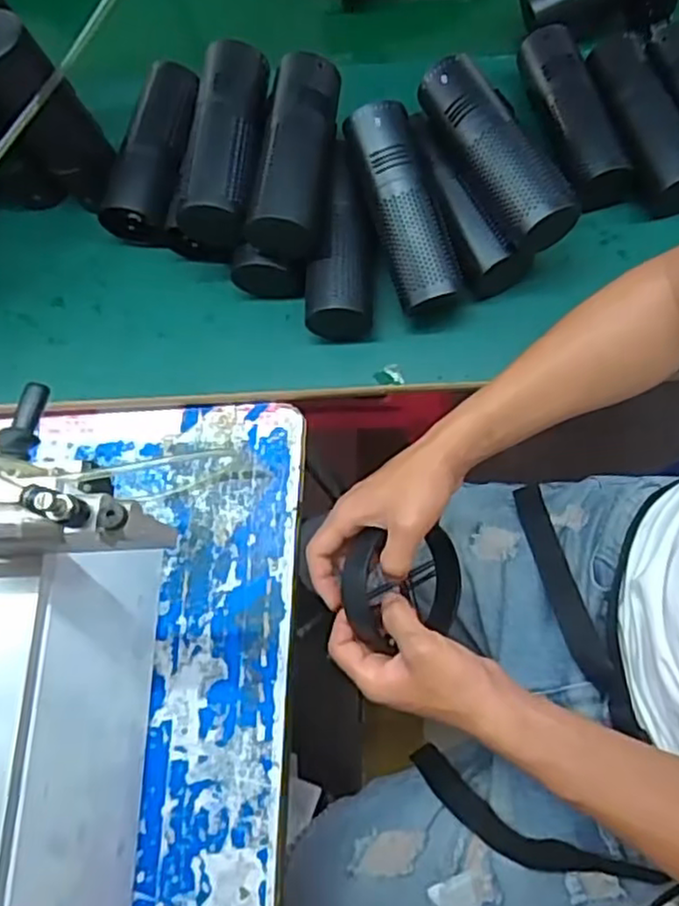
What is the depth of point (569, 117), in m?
0.579
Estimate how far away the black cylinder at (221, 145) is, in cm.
54.5
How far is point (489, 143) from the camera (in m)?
0.517
